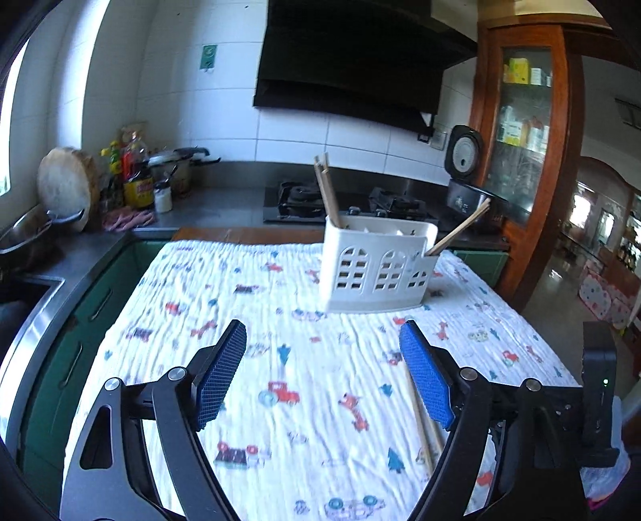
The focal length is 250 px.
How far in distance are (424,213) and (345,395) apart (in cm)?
95.9

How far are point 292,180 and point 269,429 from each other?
1088 mm

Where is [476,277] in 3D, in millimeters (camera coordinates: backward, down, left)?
(-570, 50, -411)

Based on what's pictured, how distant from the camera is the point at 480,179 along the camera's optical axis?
117.1 centimetres

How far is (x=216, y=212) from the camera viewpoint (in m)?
0.775

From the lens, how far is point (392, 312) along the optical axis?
0.411m

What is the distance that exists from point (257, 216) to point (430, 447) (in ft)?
2.497

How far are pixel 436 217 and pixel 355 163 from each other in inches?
18.99

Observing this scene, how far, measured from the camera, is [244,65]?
0.831 m

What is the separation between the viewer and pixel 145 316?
0.314 m

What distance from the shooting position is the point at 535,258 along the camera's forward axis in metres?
0.874

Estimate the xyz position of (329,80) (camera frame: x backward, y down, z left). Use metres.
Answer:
(-0.870, -0.776, -0.025)

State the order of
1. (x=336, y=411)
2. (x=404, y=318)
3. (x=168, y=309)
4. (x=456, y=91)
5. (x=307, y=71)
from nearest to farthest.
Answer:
(x=336, y=411) → (x=168, y=309) → (x=404, y=318) → (x=307, y=71) → (x=456, y=91)

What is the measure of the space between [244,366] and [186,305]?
160 mm

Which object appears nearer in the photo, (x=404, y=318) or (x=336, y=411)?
(x=336, y=411)

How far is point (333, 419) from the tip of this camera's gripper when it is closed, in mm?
174

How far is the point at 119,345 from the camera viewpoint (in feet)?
0.803

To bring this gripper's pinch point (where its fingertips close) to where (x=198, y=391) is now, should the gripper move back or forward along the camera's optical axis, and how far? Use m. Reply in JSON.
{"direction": "back", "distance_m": 0.066}

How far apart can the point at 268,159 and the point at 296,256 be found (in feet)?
2.460

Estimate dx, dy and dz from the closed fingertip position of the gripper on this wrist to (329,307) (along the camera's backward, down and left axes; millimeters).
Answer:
(-266, 43, -9)

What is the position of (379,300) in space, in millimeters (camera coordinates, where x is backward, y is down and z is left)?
(-401, 68, -94)

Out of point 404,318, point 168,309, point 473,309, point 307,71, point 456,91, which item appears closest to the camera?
point 168,309

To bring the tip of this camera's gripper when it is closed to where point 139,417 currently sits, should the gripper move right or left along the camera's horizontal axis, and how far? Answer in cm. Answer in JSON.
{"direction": "left", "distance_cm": 6.5}

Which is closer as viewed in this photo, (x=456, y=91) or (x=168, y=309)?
(x=168, y=309)

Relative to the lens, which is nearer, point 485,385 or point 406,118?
point 485,385

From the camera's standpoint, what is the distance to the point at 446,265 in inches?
23.82

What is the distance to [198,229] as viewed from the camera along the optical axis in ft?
2.028
